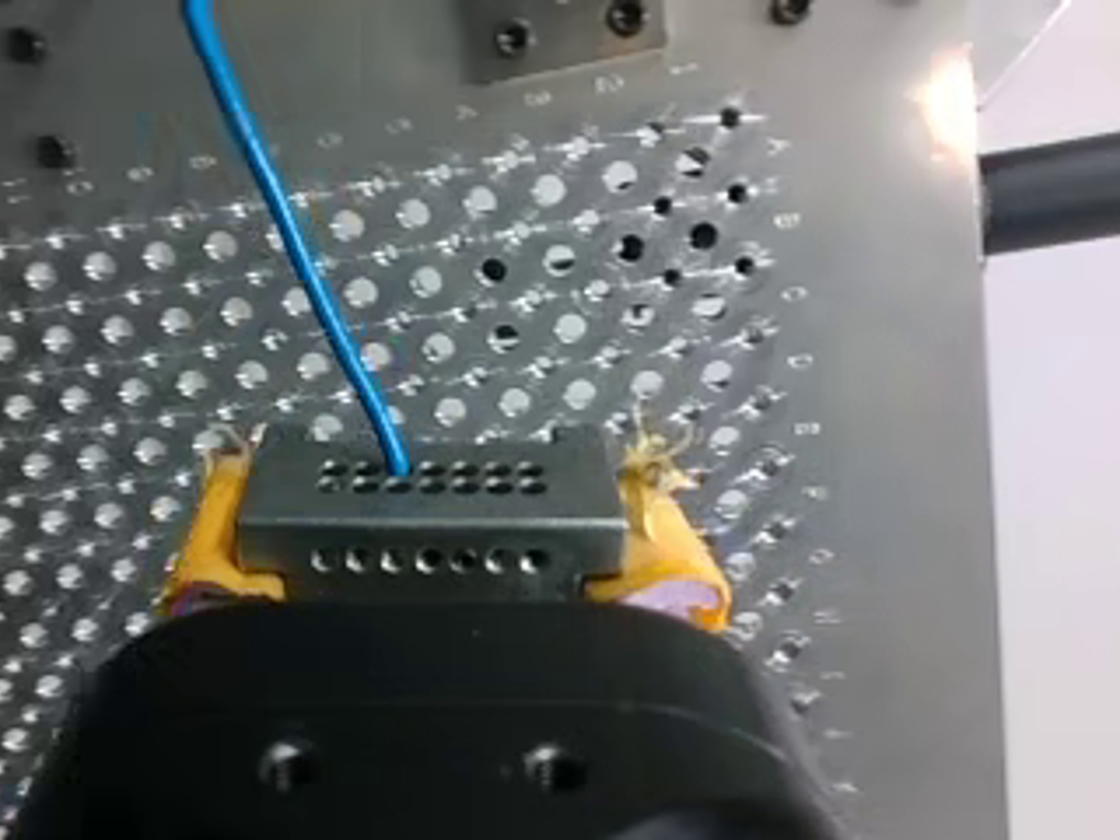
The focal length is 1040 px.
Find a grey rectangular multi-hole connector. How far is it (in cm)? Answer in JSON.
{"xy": [495, 526], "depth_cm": 11.1}
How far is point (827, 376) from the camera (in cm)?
30.2
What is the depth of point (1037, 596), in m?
0.344
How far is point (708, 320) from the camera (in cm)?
30.4
